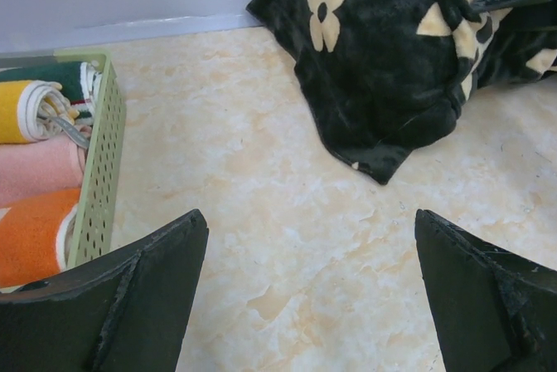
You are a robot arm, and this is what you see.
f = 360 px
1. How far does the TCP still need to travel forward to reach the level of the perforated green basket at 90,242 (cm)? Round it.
Along the tool axis, the perforated green basket at 90,242 sits beyond the tool tip by 8 centimeters.
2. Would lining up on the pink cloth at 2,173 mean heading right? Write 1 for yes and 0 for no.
0
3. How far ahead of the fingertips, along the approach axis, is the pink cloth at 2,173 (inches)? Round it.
Measured along the approach axis, the fingertips are short of the pink cloth at 2,173 by 5 inches.
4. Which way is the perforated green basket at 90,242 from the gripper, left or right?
To center on the perforated green basket at 90,242, the arm must translate left.
